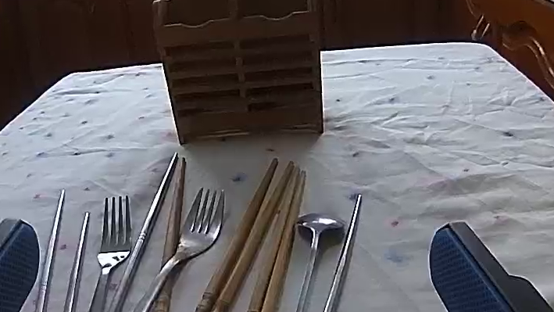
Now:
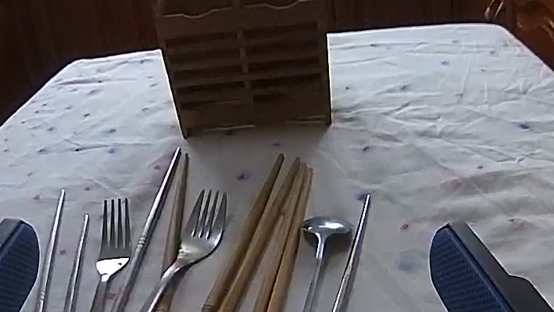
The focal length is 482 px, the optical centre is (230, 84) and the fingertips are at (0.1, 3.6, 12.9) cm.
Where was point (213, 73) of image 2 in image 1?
[211, 81]
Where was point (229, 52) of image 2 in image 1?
[226, 61]
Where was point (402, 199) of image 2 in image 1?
[391, 199]
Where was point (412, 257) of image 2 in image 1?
[402, 251]
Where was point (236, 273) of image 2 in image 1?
[234, 265]
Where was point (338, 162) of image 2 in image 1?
[330, 166]
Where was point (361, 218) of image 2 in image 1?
[353, 216]
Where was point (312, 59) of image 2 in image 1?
[305, 69]
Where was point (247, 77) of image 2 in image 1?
[242, 86]
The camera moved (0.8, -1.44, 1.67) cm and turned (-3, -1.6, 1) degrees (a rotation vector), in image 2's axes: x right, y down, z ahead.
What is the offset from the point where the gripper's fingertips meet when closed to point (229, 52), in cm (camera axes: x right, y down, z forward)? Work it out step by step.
Match in image 1: (226, 61)
Lens distortion: small
Without the rotation = (226, 61) rotated by (3, 1.6, -1) degrees = (239, 36)
Shift in y = 36 − 52 = -16 px
Pixels from centre = 36 − 84 = -48 px
Depth = (focal length × move down − pixels from centre × move ahead) ÷ shift = (482 × (-1.44) − (-48) × 1.67) ÷ (-16) = (-694.08 − (-80.16)) ÷ (-16) = -613.92 ÷ (-16) = 38.4 cm
Right of the camera = (x − centre x) × depth ÷ focal length = (229 − 230) × 38.4 ÷ 482 = -0.1 cm
Down from the camera = (y − centre y) × depth ÷ focal length = (52 − 84) × 38.4 ÷ 482 = -2.5 cm
From the fingertips = (right, down, depth) − fingertips = (-0.1, -2.5, 38.4) − (0.1, 3.6, 12.9) = (-0.2, -6.1, 25.5) cm
Is that point where the fingertips would close? no
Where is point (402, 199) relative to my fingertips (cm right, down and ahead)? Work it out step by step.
Match in image 1: (391, 199)
Lens distortion: large, but it mostly cancels out here
Without the rotation = (391, 199) rotated by (3, 1.6, -1) degrees = (406, 171)
Shift in y = 171 − 199 = -28 px
Pixels from centre = 171 − 84 = 87 px
Depth = (focal length × move down − pixels from centre × move ahead) ÷ shift = (482 × (-1.44) − 87 × 1.67) ÷ (-28) = (-694.08 − 145.29) ÷ (-28) = -839.37 ÷ (-28) = 30.0 cm
Right of the camera ≈ 11.5 cm
Down from the camera ≈ 7.7 cm
From the fingertips = (right, down, depth) − fingertips = (11.5, 7.7, 30.0) − (0.1, 3.6, 12.9) = (11.4, 4.1, 17.1) cm
Is that point where the fingertips would close? no
